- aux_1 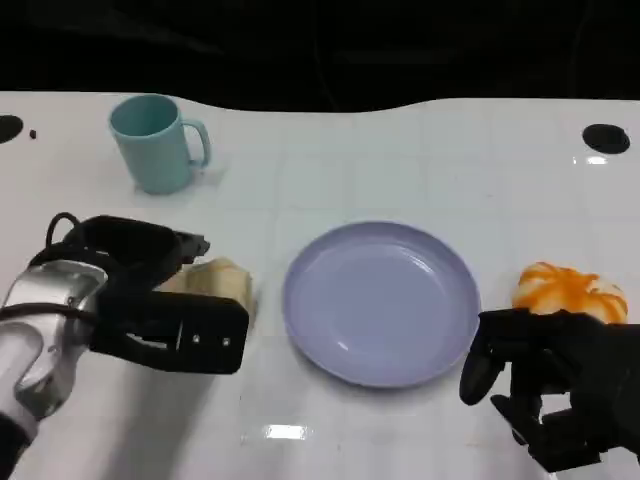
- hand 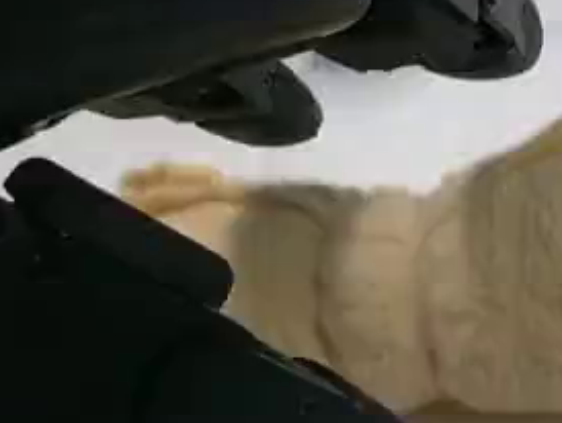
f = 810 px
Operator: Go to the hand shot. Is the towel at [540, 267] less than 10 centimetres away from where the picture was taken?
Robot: no
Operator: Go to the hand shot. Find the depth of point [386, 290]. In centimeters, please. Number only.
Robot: 17.6
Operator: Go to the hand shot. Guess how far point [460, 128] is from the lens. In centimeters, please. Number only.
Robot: 28.9
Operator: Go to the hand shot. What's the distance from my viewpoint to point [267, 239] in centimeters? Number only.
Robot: 18.9
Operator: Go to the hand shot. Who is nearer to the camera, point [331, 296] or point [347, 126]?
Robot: point [331, 296]
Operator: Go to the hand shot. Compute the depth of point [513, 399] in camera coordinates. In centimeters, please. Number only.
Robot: 17.1
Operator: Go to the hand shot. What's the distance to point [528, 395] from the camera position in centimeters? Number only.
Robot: 16.9
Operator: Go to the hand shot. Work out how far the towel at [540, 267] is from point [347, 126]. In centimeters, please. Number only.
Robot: 17.7
